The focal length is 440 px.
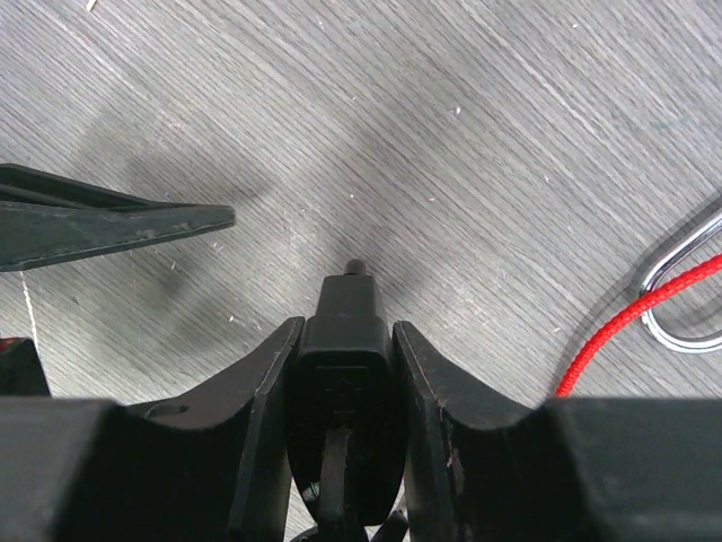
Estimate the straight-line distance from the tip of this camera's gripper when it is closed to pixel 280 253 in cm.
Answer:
5.8

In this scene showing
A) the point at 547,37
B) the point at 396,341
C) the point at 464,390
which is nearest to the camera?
the point at 464,390

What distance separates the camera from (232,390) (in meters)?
0.086

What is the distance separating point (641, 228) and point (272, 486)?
0.555ft

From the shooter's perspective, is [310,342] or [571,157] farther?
[571,157]

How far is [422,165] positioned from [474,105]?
0.096ft

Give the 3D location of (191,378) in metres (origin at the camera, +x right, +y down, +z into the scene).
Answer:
(-0.078, 0.049, 0.211)

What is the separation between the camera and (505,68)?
16.4 centimetres

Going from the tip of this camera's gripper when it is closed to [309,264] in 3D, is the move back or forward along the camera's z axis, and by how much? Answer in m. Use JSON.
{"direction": "forward", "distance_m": 0.041}

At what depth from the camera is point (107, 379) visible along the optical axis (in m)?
0.215

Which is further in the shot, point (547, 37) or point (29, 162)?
point (29, 162)

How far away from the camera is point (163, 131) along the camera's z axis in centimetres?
17.8

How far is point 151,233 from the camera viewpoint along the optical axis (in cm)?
13.1

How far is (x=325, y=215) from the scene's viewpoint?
0.184 m

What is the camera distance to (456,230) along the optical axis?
0.599ft

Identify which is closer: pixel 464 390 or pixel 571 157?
pixel 464 390

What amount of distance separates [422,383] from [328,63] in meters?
0.130

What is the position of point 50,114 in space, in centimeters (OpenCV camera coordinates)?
(-12.5, -6.6, 17.9)

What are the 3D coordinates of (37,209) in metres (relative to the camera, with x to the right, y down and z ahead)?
(-0.079, -0.017, 0.110)

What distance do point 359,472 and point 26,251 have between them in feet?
0.321

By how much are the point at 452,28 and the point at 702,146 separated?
0.105 m

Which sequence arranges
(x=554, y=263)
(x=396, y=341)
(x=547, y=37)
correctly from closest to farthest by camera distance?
(x=396, y=341)
(x=547, y=37)
(x=554, y=263)

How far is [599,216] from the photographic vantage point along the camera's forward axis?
0.177 metres

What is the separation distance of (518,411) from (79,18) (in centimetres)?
20.3

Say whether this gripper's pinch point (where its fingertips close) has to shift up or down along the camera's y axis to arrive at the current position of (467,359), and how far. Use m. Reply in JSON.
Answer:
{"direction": "down", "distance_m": 0.020}

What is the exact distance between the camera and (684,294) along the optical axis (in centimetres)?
18.4

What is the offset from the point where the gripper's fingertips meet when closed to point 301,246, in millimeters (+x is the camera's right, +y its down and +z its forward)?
(-20, -30, 39)
